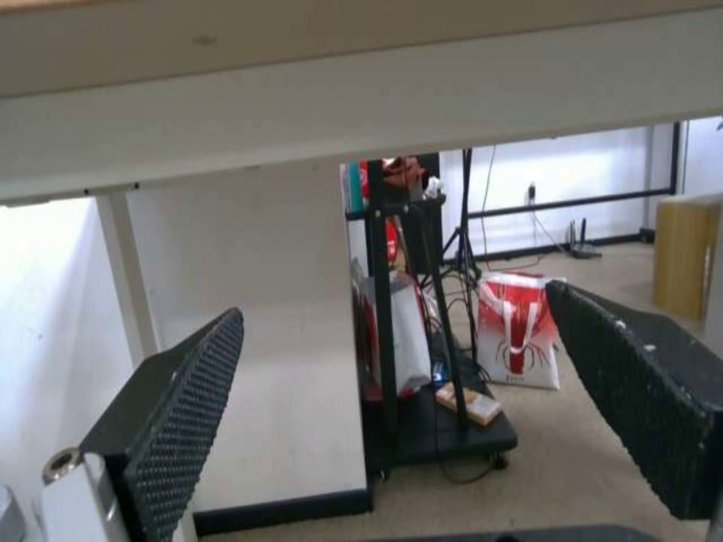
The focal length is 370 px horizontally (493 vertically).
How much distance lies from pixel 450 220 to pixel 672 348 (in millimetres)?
2991

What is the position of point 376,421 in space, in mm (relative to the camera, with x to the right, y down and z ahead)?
(40, 334, 1168)

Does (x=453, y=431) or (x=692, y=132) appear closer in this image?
(x=453, y=431)

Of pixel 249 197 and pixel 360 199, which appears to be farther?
pixel 360 199

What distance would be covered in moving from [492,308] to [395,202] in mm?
613

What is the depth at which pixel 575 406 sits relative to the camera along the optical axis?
127.3cm

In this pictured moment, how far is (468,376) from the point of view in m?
1.31

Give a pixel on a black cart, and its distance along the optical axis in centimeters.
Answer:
[421, 406], 121.0 centimeters

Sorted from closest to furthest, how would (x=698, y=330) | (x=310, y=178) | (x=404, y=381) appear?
1. (x=310, y=178)
2. (x=404, y=381)
3. (x=698, y=330)

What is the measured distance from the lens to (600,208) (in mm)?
3026

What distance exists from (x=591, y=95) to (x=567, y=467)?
1.02m

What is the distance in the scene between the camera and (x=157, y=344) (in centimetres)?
88.2

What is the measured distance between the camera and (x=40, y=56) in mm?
186

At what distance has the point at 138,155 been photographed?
0.25 meters

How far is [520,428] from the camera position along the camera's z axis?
1.20 metres

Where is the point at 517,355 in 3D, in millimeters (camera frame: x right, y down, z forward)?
(571, 208, 1363)

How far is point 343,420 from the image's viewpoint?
3.075ft

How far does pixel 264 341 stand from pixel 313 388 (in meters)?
0.15
